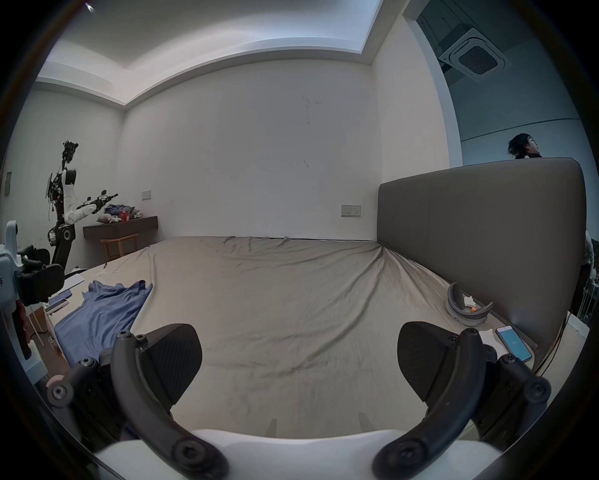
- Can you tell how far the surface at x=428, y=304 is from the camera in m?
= 0.47
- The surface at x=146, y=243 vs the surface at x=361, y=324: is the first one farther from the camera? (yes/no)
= Yes.
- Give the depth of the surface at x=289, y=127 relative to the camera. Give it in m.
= 1.33
